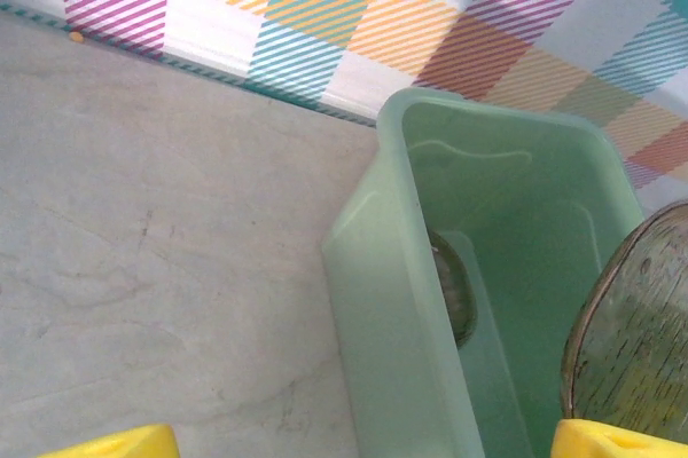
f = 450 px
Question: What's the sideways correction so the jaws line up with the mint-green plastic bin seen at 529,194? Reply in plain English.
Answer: Probably 17.7 cm right.

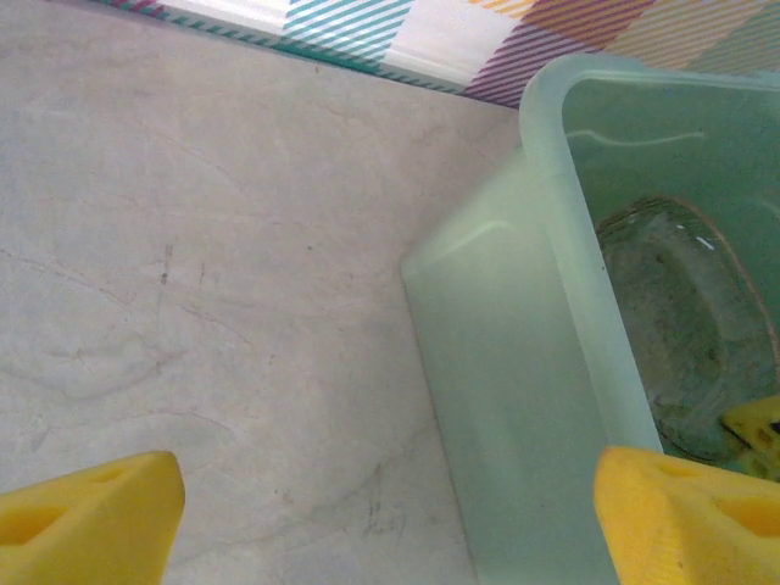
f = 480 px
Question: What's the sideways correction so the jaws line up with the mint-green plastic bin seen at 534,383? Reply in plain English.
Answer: Probably 7.1 cm right.

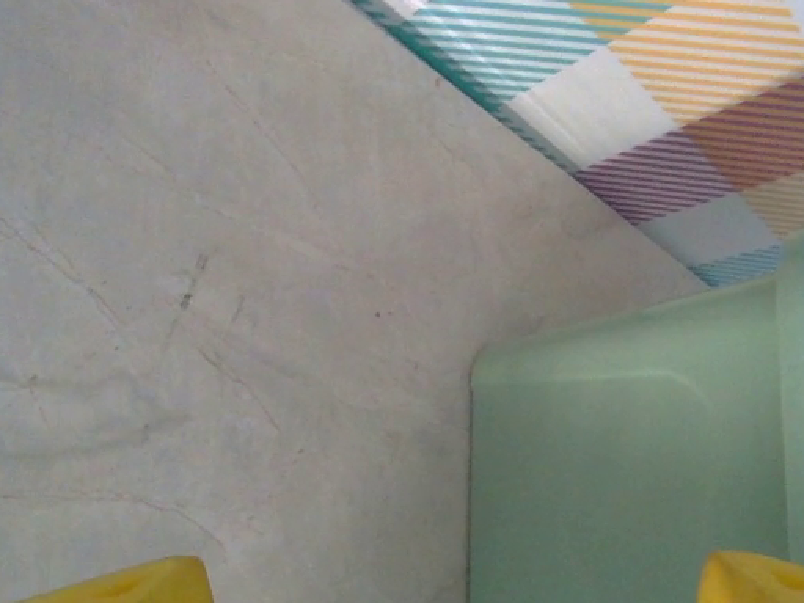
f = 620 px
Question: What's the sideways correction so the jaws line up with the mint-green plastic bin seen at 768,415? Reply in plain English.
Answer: Probably 11.3 cm right.

